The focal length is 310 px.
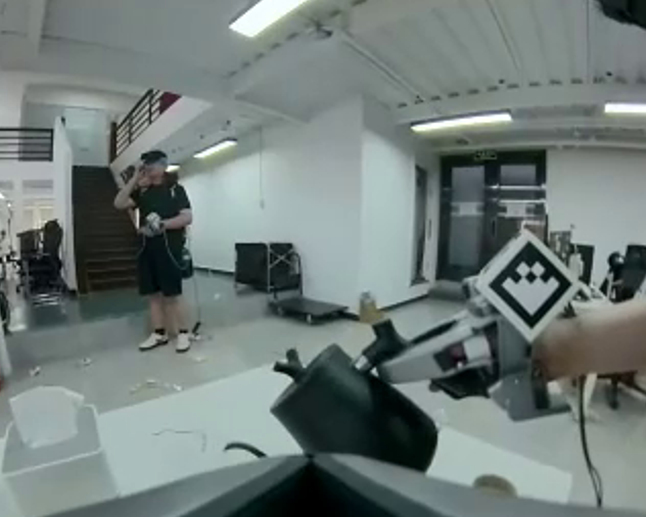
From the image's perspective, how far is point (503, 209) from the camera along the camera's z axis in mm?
4908

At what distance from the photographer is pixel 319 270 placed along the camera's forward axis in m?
4.188

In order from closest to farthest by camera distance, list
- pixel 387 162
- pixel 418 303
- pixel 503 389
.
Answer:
pixel 503 389 → pixel 387 162 → pixel 418 303

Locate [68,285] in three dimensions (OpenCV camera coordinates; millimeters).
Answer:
(-3713, 284, 3685)

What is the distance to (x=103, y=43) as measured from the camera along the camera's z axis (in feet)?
7.199

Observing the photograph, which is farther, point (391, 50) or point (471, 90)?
point (471, 90)

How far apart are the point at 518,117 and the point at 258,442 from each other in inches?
198.53

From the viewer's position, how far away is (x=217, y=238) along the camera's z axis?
217.51 inches

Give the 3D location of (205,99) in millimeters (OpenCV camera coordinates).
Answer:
(-1266, -1801, 3154)

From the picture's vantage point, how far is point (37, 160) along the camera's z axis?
5.426 metres

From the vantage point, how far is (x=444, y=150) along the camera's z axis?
5106mm

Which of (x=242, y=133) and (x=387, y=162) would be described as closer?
(x=387, y=162)

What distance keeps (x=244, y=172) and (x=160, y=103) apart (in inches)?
77.60

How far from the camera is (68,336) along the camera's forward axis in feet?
7.304

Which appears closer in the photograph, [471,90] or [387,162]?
[471,90]

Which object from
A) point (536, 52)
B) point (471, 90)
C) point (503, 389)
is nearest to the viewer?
point (503, 389)

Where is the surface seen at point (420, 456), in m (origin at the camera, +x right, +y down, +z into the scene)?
(0.094, 0.183, 0.248)

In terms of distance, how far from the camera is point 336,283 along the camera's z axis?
403.0cm

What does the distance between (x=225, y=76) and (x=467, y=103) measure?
2859 mm

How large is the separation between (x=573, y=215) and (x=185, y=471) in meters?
5.748

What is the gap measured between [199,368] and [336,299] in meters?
2.158

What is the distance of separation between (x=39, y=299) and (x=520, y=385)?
4910mm

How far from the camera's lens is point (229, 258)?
5.339 metres
